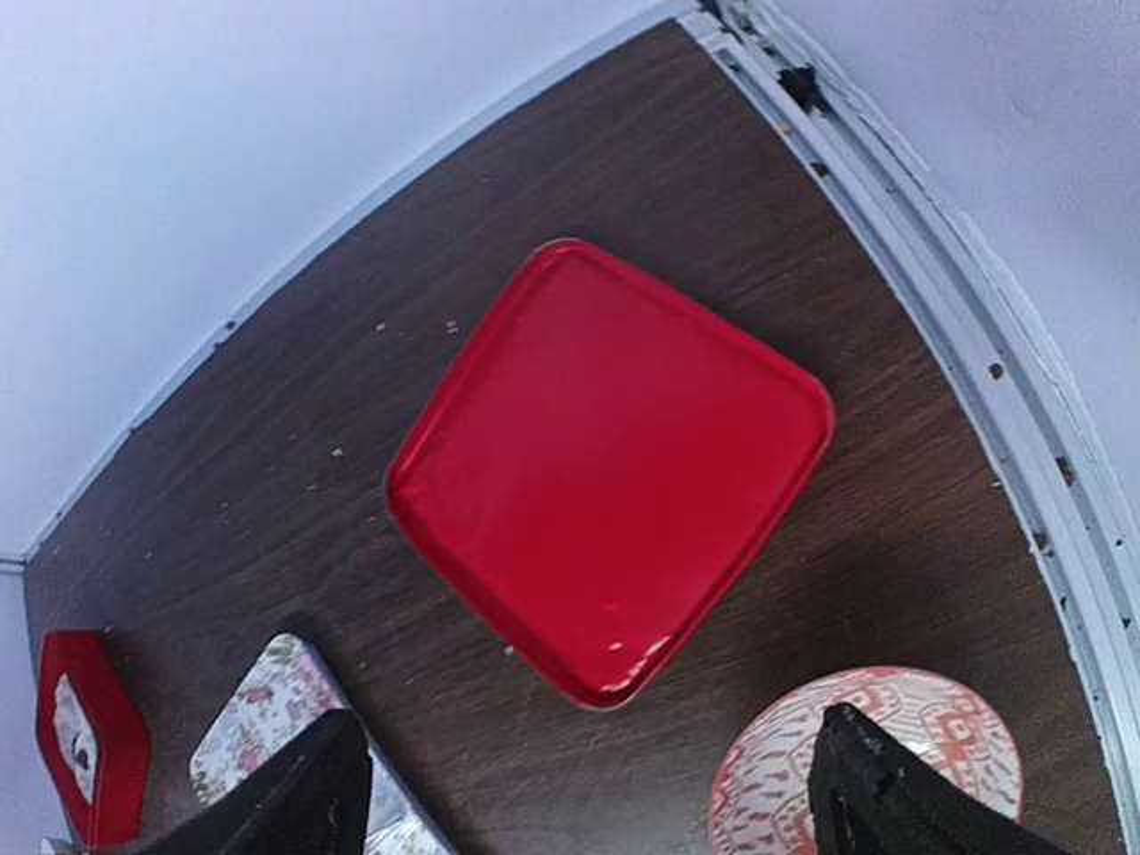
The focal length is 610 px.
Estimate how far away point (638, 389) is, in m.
0.29
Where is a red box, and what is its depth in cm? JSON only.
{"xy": [93, 734], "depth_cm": 37.9}
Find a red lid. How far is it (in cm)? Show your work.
Location: (611, 446)
Opposite edges: (490, 623), (707, 310)
Size in pixels = sqrt((707 - 490)^2 + (623 - 310)^2) = 381 px
Real size: about 19.0 cm
Distance from the camera = focal length * real size / size in pixels = 610 * 19.0 / 381 = 30.4 cm
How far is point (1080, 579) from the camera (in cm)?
20.6
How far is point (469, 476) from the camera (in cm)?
32.4
